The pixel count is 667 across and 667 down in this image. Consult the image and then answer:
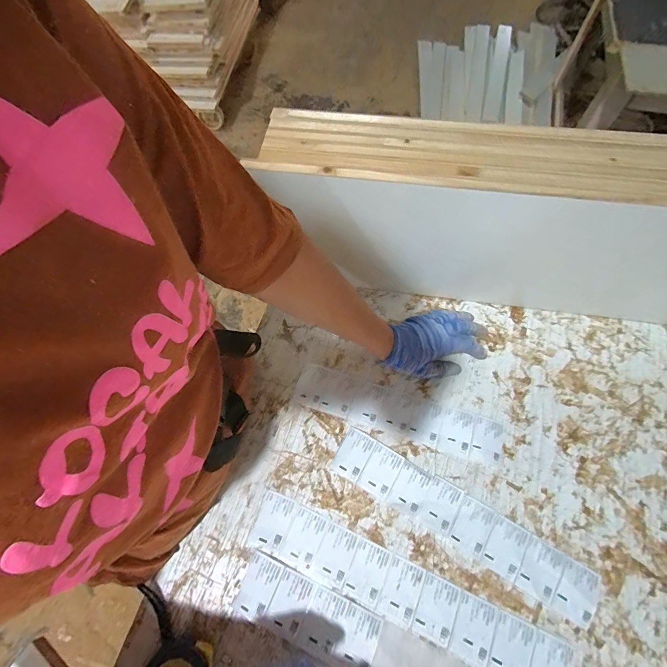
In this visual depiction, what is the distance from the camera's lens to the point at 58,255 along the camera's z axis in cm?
16.3

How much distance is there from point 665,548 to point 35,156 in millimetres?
669

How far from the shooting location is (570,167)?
0.37 m

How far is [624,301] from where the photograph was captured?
509mm

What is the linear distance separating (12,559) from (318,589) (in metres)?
0.34

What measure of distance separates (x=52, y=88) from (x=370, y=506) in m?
0.46

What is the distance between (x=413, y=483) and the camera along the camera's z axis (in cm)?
44.5

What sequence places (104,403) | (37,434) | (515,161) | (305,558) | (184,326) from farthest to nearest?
(305,558) → (515,161) → (184,326) → (104,403) → (37,434)

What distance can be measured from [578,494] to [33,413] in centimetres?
54.5

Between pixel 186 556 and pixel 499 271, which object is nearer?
pixel 186 556

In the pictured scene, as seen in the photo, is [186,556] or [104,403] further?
[186,556]

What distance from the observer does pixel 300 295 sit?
380mm

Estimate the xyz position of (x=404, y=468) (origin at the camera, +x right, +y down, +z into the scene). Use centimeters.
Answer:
(9.1, 17.3, 45.1)

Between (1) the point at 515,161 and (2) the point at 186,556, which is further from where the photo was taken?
(2) the point at 186,556

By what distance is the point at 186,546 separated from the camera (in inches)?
16.82

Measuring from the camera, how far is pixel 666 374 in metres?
0.50

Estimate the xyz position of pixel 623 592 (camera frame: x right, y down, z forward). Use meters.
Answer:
(0.329, 0.293, 0.399)

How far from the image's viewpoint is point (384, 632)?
386 millimetres

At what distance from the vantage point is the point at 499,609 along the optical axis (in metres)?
0.39

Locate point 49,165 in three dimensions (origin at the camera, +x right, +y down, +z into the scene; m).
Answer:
(-0.127, -0.075, 0.157)

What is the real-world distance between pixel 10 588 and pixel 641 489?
60.1cm

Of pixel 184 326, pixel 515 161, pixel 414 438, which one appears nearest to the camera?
pixel 184 326

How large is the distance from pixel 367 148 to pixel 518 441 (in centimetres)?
40.9
